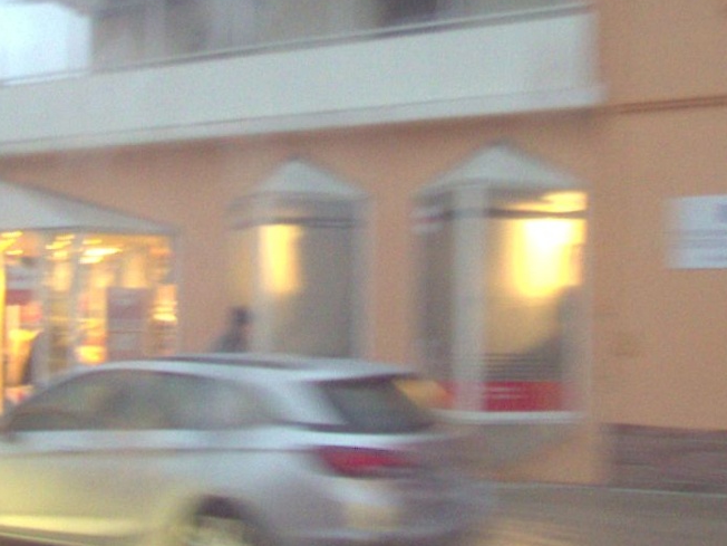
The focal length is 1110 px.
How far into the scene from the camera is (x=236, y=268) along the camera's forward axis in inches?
533

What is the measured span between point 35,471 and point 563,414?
244 inches

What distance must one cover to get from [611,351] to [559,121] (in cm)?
241

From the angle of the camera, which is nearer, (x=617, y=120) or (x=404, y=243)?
(x=617, y=120)

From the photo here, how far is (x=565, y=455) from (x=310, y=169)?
418cm

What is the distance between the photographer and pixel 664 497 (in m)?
11.4

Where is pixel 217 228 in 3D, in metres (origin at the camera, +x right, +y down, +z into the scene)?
(-1.80, -0.54, 13.67)

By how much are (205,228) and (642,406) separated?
5468 mm

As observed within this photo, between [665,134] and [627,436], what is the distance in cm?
297

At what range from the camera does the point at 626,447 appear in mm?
11757

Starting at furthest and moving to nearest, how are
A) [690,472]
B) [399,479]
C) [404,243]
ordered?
[404,243], [690,472], [399,479]

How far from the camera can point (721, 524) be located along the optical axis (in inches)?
449

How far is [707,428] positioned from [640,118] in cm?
309

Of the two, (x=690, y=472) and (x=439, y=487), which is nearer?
(x=439, y=487)

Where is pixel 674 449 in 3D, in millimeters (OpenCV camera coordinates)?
(3043, 1721, 11638)

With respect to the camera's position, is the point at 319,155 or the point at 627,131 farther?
the point at 319,155

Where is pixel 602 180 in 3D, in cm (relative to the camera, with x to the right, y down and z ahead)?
(240, -92, 1202)

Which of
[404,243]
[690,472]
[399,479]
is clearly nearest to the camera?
[399,479]

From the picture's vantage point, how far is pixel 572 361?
11927 mm

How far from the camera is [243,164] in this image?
1360 centimetres

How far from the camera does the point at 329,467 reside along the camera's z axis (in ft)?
20.4

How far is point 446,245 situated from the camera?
474 inches

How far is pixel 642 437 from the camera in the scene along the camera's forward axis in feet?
38.4
